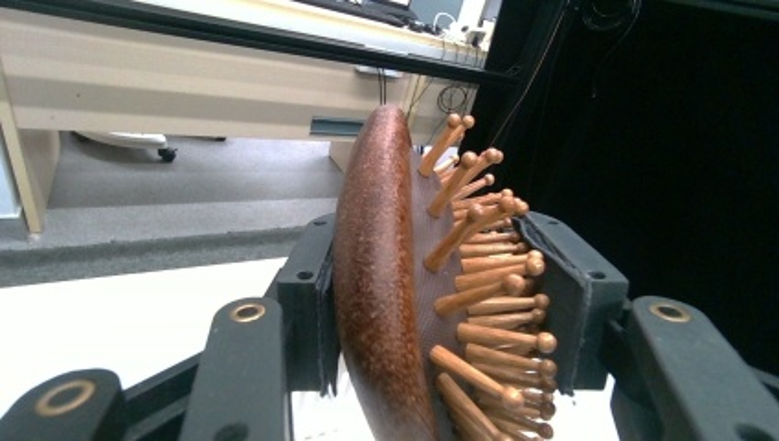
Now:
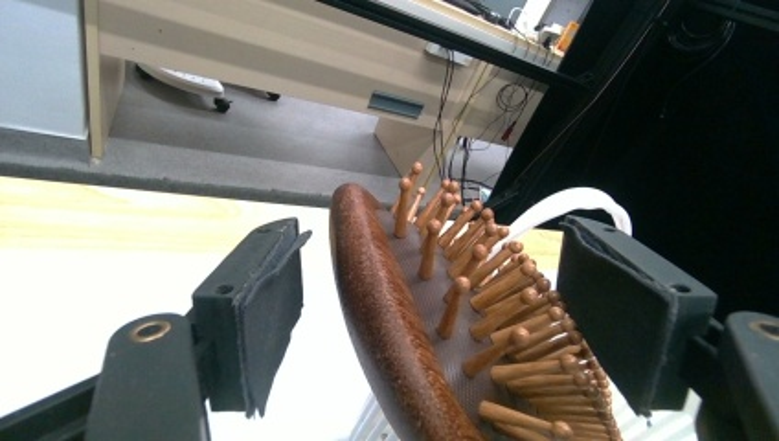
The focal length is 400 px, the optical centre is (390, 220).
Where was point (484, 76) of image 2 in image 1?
[420, 83]
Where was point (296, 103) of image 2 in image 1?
[244, 140]
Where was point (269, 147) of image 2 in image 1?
[221, 189]
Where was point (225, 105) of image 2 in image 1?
[170, 154]
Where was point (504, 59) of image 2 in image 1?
[432, 68]
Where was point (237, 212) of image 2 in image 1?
[116, 289]
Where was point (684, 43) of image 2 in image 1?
[599, 23]
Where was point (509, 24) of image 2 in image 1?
[436, 30]
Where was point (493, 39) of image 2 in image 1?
[420, 48]
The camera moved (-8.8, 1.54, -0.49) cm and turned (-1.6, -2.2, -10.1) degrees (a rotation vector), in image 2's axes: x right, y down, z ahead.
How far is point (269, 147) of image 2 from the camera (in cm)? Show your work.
In image 1: (221, 189)
Lens distortion: small
With the camera's turn undone = (221, 189) rotated by (1.6, 2.2, 10.1) degrees = (247, 151)
Disparity in x = 247 - 269 = -22 px
Pixels from centre = 247 - 390 = -143 px
Depth = (focal length * move right - pixels from centre * move ahead) / disparity = (400 * (-8.8) - (-143) * (-0.49)) / (-22) = (-3520 - 70.07) / (-22) = -3590.07 / (-22) = 163.2 cm
